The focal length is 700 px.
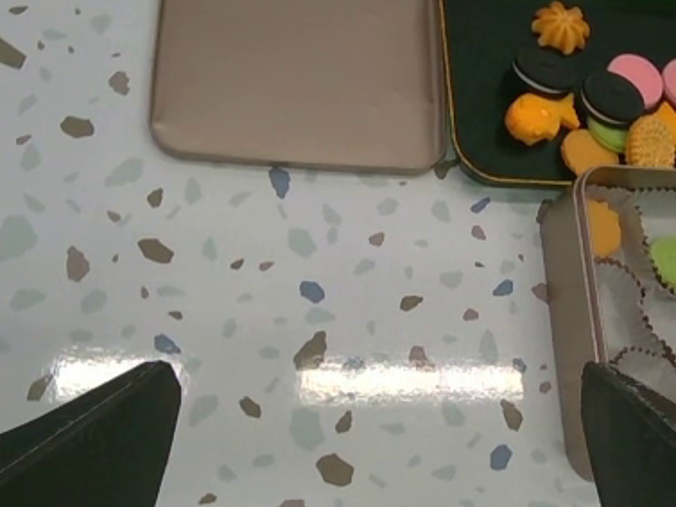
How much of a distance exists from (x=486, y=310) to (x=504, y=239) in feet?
0.17

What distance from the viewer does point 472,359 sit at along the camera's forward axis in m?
0.41

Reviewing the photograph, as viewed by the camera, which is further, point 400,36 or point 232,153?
point 400,36

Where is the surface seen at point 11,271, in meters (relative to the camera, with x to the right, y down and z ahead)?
(-0.176, 0.010, 0.399)

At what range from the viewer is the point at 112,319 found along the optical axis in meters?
0.40

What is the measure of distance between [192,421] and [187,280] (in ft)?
0.26

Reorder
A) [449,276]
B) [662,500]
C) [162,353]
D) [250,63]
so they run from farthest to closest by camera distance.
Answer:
1. [250,63]
2. [449,276]
3. [162,353]
4. [662,500]

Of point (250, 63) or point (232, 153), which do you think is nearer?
point (232, 153)

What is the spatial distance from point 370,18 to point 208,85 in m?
0.12

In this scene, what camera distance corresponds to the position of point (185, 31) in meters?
0.47

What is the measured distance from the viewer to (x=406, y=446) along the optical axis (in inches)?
15.44

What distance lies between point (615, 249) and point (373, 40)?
8.56 inches

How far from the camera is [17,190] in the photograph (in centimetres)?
41.6

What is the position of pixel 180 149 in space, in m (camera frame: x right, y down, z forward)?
(-0.093, -0.062, 0.431)

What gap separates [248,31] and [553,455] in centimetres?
33.3

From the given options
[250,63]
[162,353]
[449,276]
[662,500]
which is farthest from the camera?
[250,63]

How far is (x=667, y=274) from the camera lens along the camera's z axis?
430mm

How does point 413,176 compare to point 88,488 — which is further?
point 413,176

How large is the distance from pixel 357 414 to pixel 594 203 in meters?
0.20

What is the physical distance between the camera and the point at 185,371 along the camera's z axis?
15.45 inches

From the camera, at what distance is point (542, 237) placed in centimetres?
44.4

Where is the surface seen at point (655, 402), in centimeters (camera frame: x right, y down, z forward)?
(5.2, 2.4, 10.9)

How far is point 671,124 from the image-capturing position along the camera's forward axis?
47.5cm
